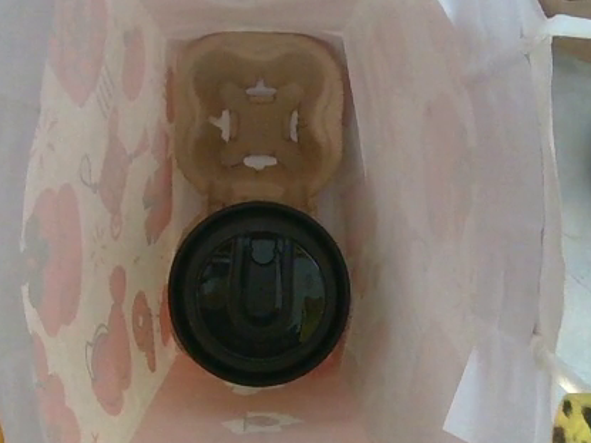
With only the camera's flash as light, would the cardboard carrier receive less flash light than the coffee? yes
Suppose a robot must pull the paper bag @ (x=466, y=154), not push it, so it ends up further off-centre in the image. Which side of the paper bag @ (x=466, y=154) should the gripper hold, right or left? right
Would the coffee lead if the cardboard carrier and the coffee got reeled in toward the camera together? yes
Plotting raw top-origin pixel (x, y) centers on a standard y-up chart, which point sits nearer the chart's top, the coffee or the cardboard carrier? the coffee
